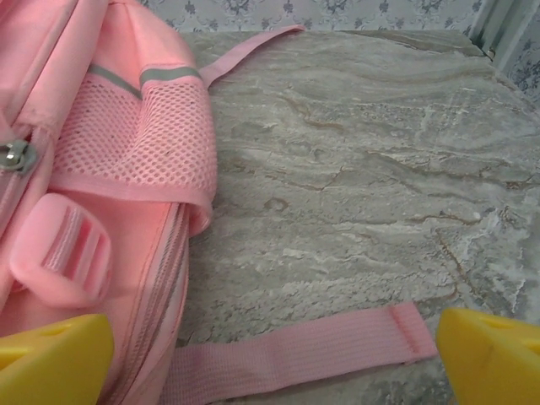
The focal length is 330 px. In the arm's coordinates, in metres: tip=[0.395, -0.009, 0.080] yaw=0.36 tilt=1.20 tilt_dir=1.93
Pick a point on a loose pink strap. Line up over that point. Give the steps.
Loose pink strap: pixel (296, 351)
Where the gripper would land: (273, 388)
Gap right in the image ≈ 0.011 m
Gap up in the image ≈ 0.015 m
Image right, in the arm's axes = (cos(yaw), sin(yaw)) = (cos(0.36), sin(0.36)) = (0.936, 0.352)
Image up, in the arm's axes = (-sin(yaw), cos(yaw)) = (-0.352, 0.936)
Move = gap right · image right + gap up · image up = 0.011 · (0.936, 0.352) + 0.015 · (-0.352, 0.936) = (0.005, 0.018) m
Target = tip + move = (0.395, -0.009) + (0.005, 0.018) = (0.400, 0.009) m
Length of the move = √(0.005² + 0.018²) = 0.019 m
Lined up already (within 0.02 m)? 0.019 < 0.02, so yes
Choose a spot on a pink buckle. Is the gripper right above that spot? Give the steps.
Pink buckle: pixel (64, 252)
Where the gripper would land: (273, 388)
Gap right in the image ≈ -0.068 m
Gap up in the image ≈ 0.022 m
Image right, in the arm's axes = (cos(yaw), sin(yaw)) = (cos(0.36), sin(0.36)) = (0.936, 0.352)
Image up, in the arm's axes = (-sin(yaw), cos(yaw)) = (-0.352, 0.936)
Move = gap right · image right + gap up · image up = -0.068 · (0.936, 0.352) + 0.022 · (-0.352, 0.936) = (-0.071, -0.003) m
Target = tip + move = (0.395, -0.009) + (-0.071, -0.003) = (0.324, -0.012) m
Length of the move = √((-0.071)² + (-0.003)²) = 0.071 m
Lined up (within 0.02 m)? 0.071 ≥ 0.02, so no
